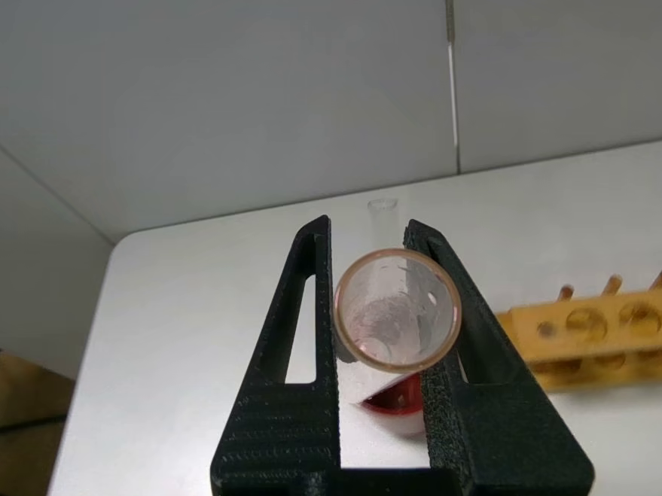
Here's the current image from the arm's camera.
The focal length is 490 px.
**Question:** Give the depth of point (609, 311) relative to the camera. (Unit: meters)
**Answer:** 0.292 meters.

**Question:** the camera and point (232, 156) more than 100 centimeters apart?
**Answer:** No.

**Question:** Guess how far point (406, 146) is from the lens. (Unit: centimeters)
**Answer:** 45.1 centimeters.

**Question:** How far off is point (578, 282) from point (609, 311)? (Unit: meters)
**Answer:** 0.110 meters.

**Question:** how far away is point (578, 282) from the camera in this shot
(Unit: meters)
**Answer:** 0.396 meters.

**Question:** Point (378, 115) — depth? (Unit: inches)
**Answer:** 16.5 inches.

